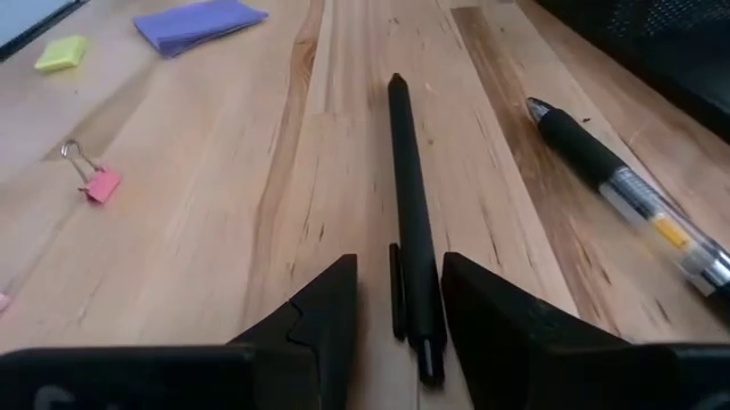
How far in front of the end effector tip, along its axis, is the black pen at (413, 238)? 0.7 centimeters.
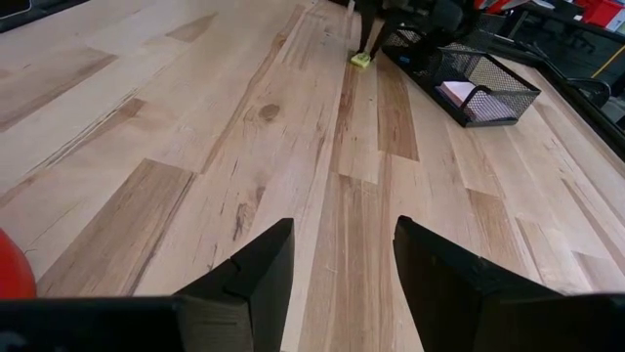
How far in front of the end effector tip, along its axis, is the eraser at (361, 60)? 37.9 centimeters.
